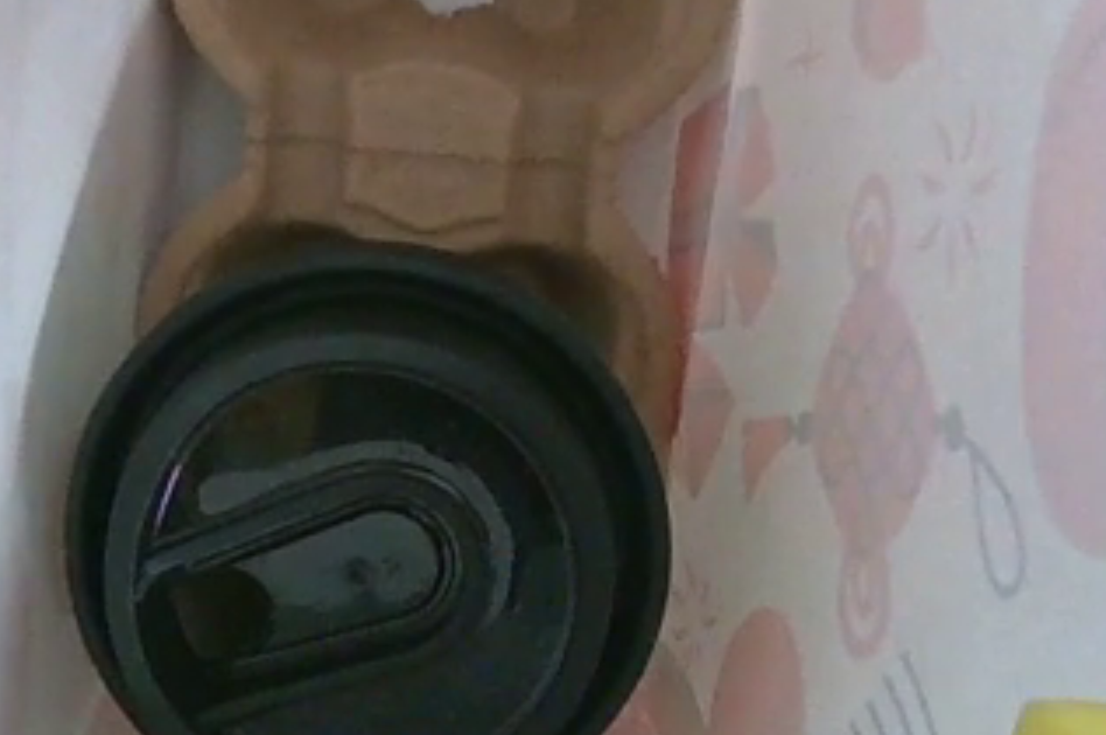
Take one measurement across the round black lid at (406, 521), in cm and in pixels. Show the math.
Real span ≈ 8.3 cm
Opposite edges: (101, 674), (630, 409)
Span in pixels = √((630 - 101)² + (674 - 409)²) = 592 px
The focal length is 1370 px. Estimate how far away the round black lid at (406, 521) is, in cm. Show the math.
Distance from the camera = focal length · real span / span in pixels = 1370 · 8.3 / 592 = 19.2 cm
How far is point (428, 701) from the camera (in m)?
0.192
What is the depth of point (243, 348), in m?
0.187
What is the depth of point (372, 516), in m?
0.191
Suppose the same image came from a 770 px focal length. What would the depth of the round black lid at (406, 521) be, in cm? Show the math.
Distance from the camera = focal length · real span / span in pixels = 770 · 8.3 / 592 = 10.8 cm
